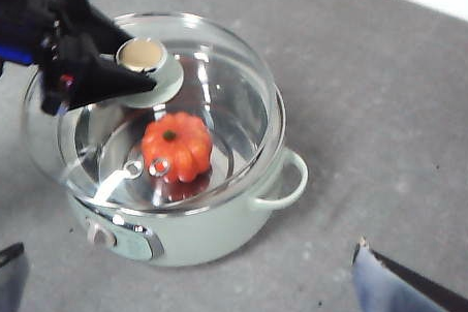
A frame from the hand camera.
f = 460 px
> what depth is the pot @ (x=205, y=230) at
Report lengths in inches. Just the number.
17.6
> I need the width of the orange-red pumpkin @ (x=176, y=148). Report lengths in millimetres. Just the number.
81
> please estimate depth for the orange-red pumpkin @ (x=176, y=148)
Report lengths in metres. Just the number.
0.494
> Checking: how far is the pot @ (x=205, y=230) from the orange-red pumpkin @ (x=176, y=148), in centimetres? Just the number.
9.8
